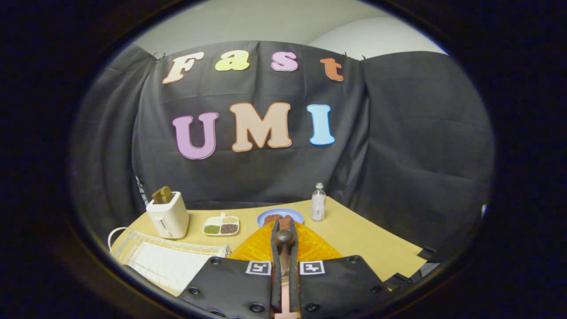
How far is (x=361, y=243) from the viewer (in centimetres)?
39.9

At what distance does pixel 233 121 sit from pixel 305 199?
74.7 centimetres

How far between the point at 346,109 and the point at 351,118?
0.101 meters

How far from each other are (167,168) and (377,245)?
1211 mm

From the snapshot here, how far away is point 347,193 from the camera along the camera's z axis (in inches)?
40.98

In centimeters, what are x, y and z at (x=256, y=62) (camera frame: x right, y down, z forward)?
(-20.9, -84.2, 76.8)

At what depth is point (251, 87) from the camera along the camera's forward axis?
797mm

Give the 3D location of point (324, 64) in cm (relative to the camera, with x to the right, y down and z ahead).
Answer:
(32.5, -98.1, 90.0)

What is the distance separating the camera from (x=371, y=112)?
37.81 inches

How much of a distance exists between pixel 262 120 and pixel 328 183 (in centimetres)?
65.8

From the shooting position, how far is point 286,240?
92mm

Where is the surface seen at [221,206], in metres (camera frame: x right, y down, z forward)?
(-0.433, 0.314, 0.869)

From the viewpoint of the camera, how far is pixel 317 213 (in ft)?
1.963

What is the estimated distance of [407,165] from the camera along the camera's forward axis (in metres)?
0.698

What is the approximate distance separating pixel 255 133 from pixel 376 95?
3.314ft

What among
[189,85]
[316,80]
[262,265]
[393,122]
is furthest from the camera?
[316,80]

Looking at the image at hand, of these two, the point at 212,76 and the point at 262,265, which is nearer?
the point at 262,265

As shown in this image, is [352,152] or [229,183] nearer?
[229,183]

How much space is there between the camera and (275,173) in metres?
0.930

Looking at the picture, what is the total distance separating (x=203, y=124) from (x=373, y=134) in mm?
1218

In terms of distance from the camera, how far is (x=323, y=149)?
0.989 metres

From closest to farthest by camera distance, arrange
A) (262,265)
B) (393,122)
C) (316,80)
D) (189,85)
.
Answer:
1. (262,265)
2. (189,85)
3. (393,122)
4. (316,80)

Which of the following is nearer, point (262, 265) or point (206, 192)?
point (262, 265)
